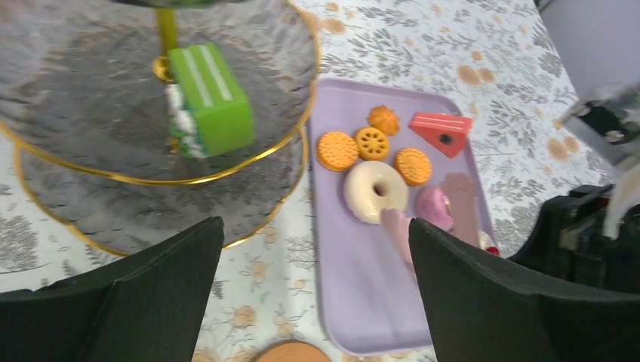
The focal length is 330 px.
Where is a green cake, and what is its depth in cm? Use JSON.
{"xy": [210, 105], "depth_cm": 16.9}
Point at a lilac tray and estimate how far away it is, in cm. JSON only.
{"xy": [374, 318], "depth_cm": 31.6}
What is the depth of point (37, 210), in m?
0.27
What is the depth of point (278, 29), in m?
0.24
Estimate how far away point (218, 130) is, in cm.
17.7
